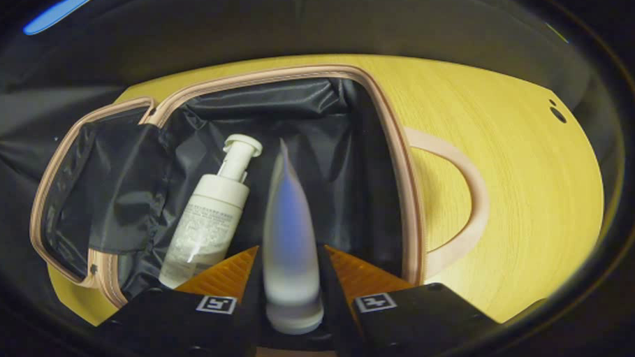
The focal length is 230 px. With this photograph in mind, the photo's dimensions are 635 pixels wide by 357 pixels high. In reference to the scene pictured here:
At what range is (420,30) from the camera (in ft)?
0.90

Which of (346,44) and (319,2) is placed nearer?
(319,2)

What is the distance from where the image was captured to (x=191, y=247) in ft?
0.49

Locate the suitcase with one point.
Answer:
[396, 170]

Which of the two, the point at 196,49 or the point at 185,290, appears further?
the point at 196,49

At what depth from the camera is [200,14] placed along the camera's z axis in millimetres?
227

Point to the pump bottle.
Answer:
(210, 219)

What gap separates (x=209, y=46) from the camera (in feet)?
1.02

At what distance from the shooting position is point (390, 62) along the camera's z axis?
0.34 metres

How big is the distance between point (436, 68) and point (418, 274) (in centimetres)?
40.4

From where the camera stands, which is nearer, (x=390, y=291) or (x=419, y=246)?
(x=390, y=291)

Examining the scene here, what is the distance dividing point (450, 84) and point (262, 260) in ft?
1.28

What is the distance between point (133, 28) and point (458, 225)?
559mm

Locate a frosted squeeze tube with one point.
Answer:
[290,239]

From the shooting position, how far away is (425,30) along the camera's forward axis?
272mm

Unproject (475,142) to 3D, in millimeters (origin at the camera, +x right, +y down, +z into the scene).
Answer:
(203, -47, 226)

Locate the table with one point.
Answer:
(535, 177)

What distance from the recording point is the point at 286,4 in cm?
23.0

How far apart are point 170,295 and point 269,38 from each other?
0.42 metres

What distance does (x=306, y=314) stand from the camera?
82mm

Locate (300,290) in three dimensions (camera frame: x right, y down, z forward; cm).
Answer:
(-0.6, 6.1, 9.4)
